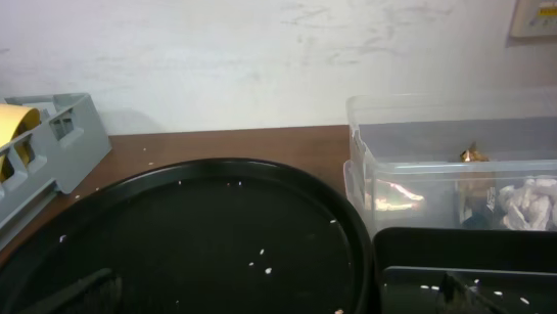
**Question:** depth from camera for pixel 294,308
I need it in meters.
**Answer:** It's about 0.275 meters away.

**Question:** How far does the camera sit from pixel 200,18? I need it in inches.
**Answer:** Roughly 21.6 inches from the viewpoint.

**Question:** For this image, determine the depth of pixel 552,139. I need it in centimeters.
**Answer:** It's about 45.6 centimeters away.

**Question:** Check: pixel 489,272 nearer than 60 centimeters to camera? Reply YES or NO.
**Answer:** YES.

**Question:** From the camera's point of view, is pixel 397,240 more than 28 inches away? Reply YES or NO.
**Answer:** NO.

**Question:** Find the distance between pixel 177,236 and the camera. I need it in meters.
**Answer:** Somewhere near 0.365 meters.

